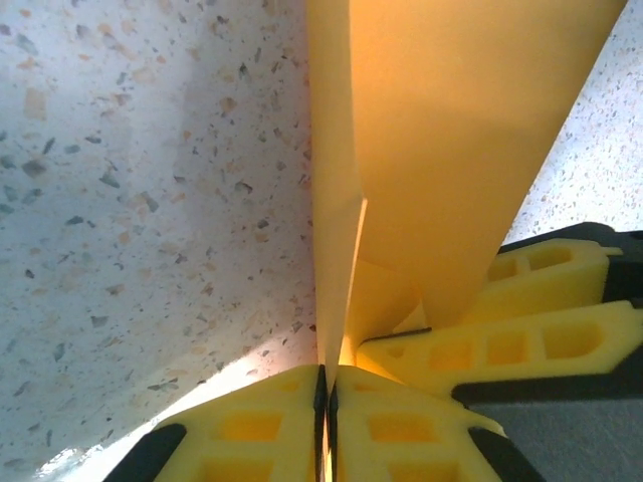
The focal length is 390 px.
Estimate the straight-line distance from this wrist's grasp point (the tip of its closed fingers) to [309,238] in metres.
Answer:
0.04

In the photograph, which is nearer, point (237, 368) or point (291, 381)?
point (291, 381)

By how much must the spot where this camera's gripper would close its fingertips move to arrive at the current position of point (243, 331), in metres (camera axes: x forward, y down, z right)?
(0.009, -0.010, -0.022)

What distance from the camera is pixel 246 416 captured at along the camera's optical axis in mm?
69

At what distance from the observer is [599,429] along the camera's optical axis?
2.42 inches

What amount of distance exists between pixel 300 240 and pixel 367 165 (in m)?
0.03

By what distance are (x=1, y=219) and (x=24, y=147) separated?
1.4 centimetres

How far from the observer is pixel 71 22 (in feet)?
0.23

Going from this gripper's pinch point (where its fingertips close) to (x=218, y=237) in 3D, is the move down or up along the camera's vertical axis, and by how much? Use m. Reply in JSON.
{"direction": "up", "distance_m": 0.035}

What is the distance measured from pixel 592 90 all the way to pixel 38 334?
0.23m

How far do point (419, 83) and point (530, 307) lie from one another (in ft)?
0.21

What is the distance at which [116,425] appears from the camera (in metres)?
0.09

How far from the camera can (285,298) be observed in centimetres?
10.8

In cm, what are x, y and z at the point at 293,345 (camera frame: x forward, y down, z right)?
(11.2, 3.0, -0.8)

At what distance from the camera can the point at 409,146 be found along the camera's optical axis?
10.0 cm

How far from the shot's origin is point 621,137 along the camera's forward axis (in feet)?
0.69

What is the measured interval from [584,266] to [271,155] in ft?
0.26

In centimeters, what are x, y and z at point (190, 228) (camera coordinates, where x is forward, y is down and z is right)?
(9.0, -0.3, -3.0)

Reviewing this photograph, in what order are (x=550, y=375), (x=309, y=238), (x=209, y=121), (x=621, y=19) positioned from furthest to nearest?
(x=621, y=19) > (x=309, y=238) > (x=209, y=121) > (x=550, y=375)

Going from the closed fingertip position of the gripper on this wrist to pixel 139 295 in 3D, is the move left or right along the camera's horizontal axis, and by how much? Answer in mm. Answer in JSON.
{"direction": "left", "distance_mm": 42}

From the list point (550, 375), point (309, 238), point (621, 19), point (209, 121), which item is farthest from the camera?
point (621, 19)

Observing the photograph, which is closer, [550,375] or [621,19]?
[550,375]

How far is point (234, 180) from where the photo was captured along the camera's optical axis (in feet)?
0.31

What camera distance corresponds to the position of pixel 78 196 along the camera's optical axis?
0.08 metres

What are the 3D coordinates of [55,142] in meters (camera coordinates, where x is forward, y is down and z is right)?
(0.073, -0.019, -0.050)

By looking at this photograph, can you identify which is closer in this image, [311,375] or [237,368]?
[311,375]

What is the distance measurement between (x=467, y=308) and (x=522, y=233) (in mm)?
84
